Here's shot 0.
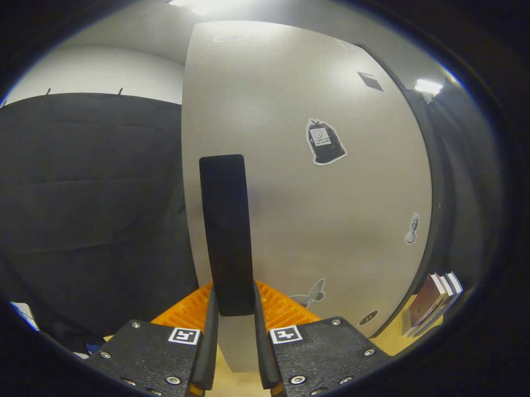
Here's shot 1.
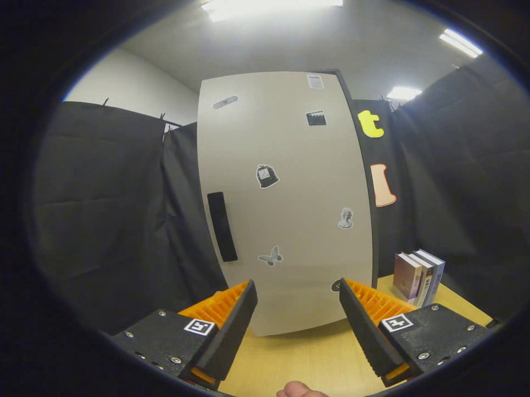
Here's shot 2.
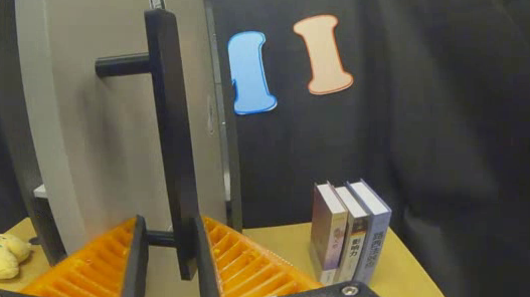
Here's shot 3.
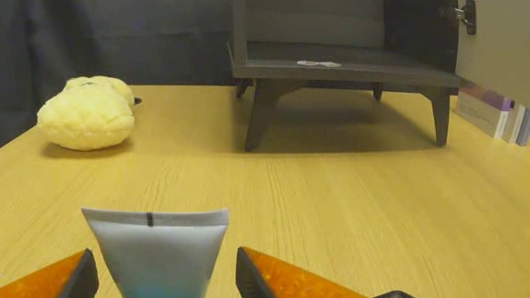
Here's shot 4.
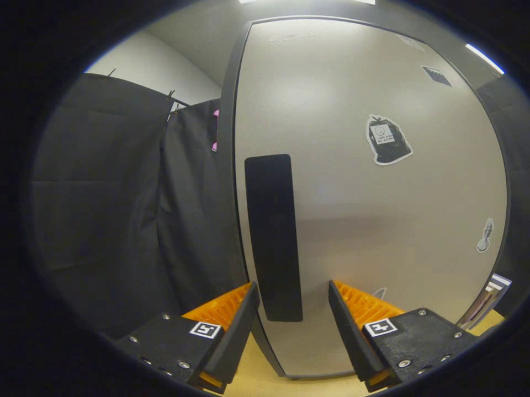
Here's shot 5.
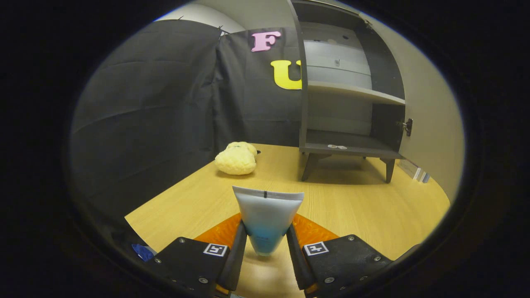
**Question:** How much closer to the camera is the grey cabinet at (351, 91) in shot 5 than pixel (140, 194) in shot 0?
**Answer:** 55.6 cm

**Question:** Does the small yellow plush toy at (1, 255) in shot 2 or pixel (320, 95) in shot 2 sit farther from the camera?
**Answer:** pixel (320, 95) in shot 2

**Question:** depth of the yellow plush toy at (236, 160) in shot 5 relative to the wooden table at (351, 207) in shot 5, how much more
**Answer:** 15.6 cm

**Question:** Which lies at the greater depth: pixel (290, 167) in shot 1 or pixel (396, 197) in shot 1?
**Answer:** pixel (396, 197) in shot 1

